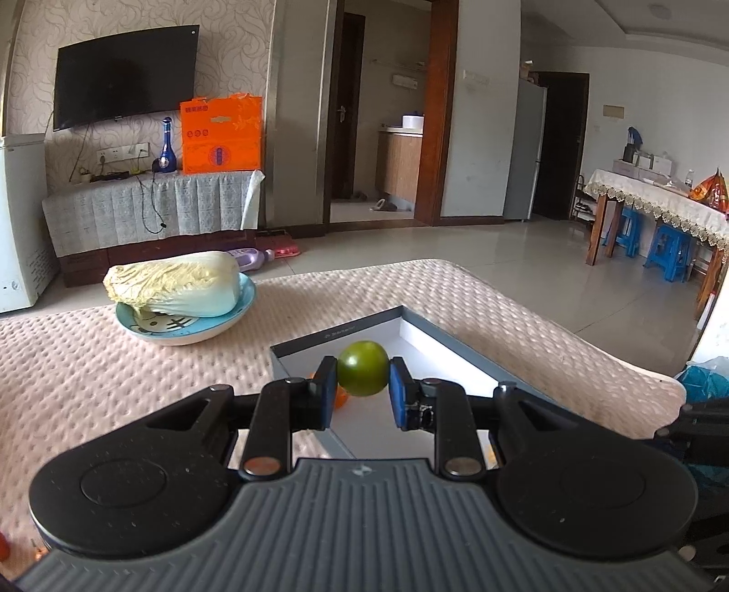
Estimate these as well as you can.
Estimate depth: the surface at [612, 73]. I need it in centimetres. 274.4 centimetres
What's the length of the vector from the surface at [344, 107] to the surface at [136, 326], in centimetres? 342.6 centimetres
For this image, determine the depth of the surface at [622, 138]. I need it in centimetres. 294.5 centimetres
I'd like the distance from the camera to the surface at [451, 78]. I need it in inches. 89.5 inches
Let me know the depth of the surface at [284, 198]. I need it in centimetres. 212.2 centimetres
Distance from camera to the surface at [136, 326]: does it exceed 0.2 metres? Yes
